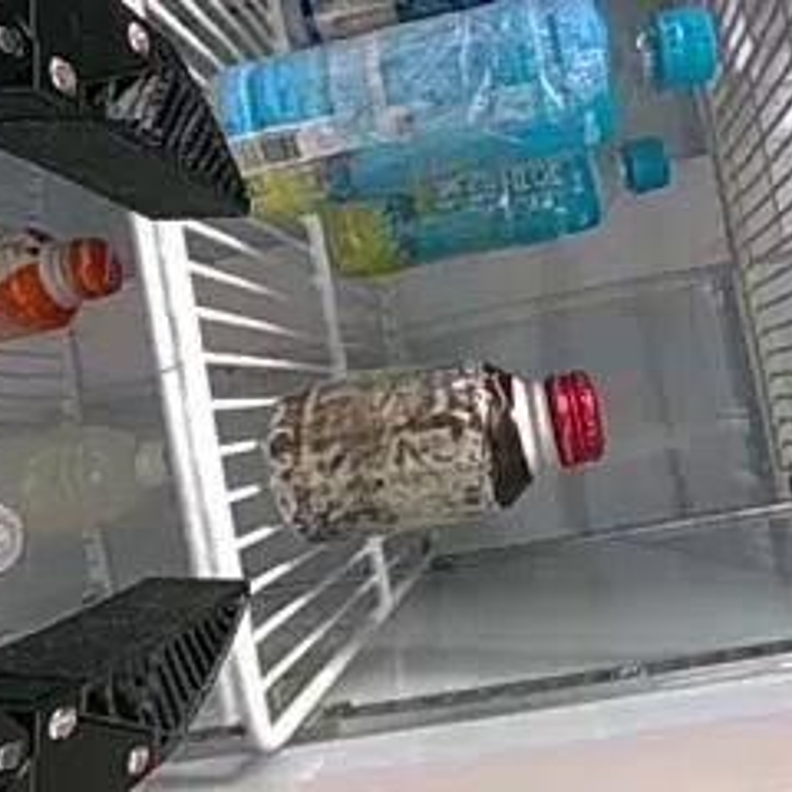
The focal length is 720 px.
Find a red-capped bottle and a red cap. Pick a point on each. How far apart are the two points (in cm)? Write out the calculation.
Red-capped bottle: at (407, 450), depth: about 27.2 cm
Red cap: at (575, 407), depth: about 28.3 cm
Offset in the image plane: about 6.7 cm
Depth offset = 28.3 - 27.2 = 1.1 cm
Total distance = sqrt(offset in the image plane^2 + depth offset^2) = sqrt(6.7^2 + 1.1^2) = 6.8 cm
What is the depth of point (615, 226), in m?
0.561
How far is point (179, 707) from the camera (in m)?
0.131
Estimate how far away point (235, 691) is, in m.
0.238
